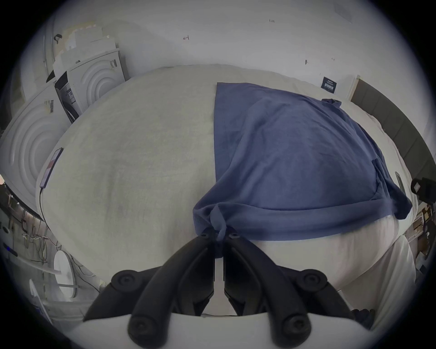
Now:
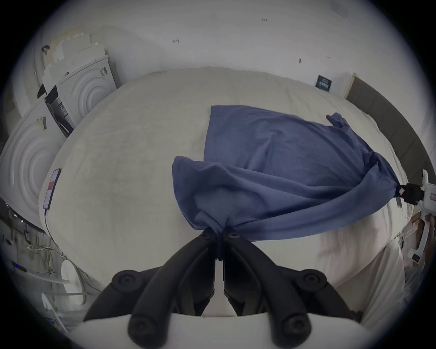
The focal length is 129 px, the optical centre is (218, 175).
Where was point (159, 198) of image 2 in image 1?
[165, 161]
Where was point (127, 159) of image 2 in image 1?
[134, 130]
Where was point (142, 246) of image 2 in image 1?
[138, 213]
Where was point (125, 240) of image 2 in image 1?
[119, 207]
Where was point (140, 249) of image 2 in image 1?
[135, 217]
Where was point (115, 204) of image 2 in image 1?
[115, 170]
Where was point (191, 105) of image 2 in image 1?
[202, 89]
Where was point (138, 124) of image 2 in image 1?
[148, 103]
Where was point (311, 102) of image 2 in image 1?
[317, 97]
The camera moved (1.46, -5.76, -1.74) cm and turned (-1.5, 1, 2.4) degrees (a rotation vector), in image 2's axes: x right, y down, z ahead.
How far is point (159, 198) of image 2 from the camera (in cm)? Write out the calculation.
Same point in image 1: (165, 161)
Lens distortion: too large to triangulate
Estimated depth ≈ 19.2 cm
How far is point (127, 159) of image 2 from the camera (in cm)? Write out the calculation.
Same point in image 1: (134, 130)
Lens distortion: too large to triangulate
Estimated depth ≈ 23.7 cm
